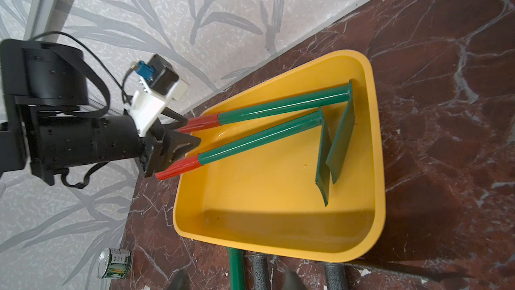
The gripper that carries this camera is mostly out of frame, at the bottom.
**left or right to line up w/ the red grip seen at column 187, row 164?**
I'd say left.

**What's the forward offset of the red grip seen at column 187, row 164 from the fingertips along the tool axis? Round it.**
I'd say 30 centimetres.

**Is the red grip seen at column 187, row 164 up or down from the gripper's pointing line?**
You'd move down.

